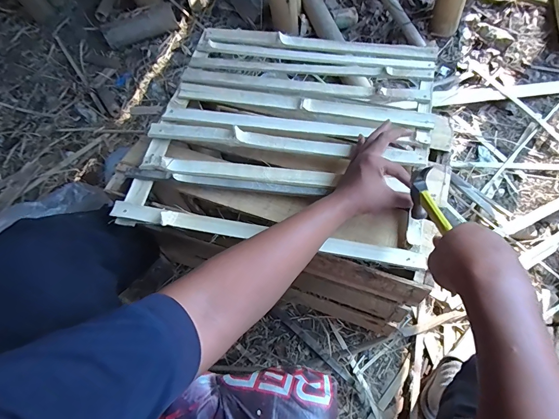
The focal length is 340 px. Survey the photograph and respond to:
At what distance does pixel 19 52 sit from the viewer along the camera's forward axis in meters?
1.33

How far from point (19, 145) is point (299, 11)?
999 millimetres

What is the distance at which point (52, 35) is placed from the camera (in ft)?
4.33

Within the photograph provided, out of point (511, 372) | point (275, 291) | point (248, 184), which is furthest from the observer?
point (248, 184)

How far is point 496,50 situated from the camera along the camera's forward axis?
1.13 meters

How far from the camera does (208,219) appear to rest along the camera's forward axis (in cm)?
55.4

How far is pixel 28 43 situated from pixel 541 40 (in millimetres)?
1867

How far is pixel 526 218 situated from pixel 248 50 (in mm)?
774

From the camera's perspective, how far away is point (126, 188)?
0.64 meters

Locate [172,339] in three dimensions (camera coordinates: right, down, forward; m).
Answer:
(-0.093, 0.115, 0.308)

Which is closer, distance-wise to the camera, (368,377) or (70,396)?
(70,396)

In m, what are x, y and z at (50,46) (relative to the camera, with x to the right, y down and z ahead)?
(-0.833, -0.596, 1.312)

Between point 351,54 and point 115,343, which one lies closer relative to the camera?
point 115,343

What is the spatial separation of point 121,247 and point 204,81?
361 millimetres

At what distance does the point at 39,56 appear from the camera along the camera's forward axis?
4.277ft

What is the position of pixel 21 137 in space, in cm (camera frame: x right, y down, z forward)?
(-79.8, -22.4, 112.3)

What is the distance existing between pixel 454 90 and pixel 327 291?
80.3 centimetres

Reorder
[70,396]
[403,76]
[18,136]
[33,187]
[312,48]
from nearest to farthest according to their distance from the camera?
[70,396] → [403,76] → [312,48] → [33,187] → [18,136]

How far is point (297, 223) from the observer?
1.489 ft

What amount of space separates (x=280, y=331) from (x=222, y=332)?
0.51 meters

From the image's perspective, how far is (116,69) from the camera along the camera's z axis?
1235 mm

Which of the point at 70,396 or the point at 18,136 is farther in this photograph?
the point at 18,136

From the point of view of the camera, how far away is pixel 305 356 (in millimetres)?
797
